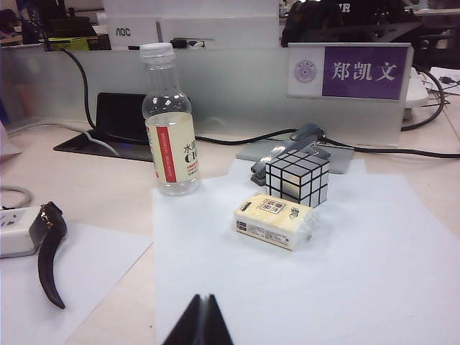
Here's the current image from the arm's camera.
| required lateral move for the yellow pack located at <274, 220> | right |
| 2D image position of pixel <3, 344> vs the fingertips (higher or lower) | lower |
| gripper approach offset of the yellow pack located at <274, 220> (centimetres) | 22 |
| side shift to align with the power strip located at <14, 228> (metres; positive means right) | -0.24 |
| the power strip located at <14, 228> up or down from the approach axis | down |
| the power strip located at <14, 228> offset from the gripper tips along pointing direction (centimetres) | 21 |
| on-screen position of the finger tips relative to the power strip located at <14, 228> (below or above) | below |
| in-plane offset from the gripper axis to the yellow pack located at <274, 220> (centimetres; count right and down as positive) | 5, 15 |
